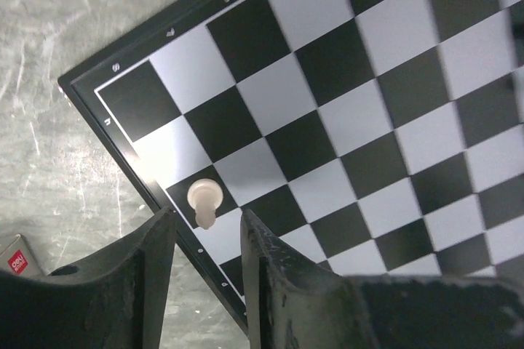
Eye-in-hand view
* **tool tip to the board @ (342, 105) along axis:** 5 cm.
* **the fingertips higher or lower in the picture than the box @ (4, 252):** Higher.
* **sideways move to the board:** 7 cm to the right.
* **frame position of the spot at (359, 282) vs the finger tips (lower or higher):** Lower.
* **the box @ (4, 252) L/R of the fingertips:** Left.
